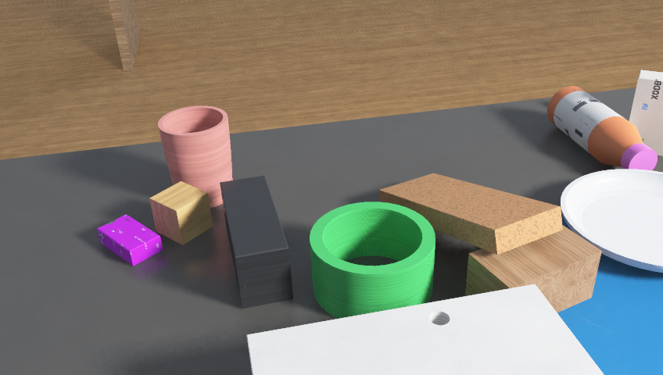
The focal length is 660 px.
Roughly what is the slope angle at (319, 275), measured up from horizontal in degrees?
90°
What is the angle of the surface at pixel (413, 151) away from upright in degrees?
90°
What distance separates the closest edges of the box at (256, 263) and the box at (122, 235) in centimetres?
5.7cm
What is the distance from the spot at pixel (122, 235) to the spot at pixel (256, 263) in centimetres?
15.0cm
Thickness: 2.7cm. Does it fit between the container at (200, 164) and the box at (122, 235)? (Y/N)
Y
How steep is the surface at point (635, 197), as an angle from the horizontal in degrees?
2°
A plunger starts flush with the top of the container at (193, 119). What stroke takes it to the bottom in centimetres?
7.4cm
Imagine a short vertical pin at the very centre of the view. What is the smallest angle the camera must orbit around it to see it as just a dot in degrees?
59°
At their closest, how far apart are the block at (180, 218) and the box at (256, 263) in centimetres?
1.4cm
